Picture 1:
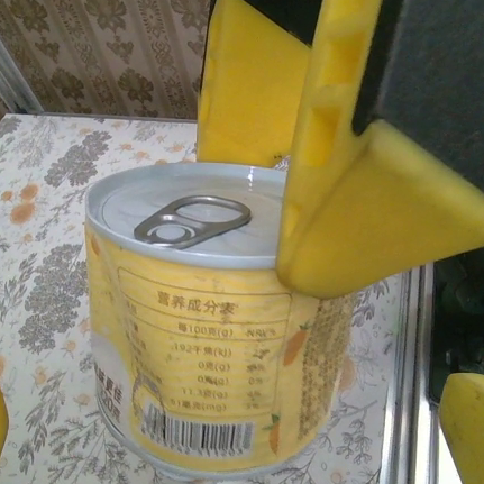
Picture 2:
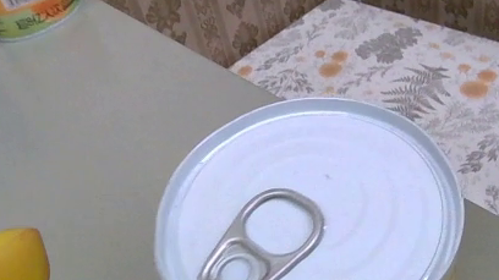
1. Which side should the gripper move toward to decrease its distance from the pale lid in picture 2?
Right.
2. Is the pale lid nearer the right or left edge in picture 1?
Left.
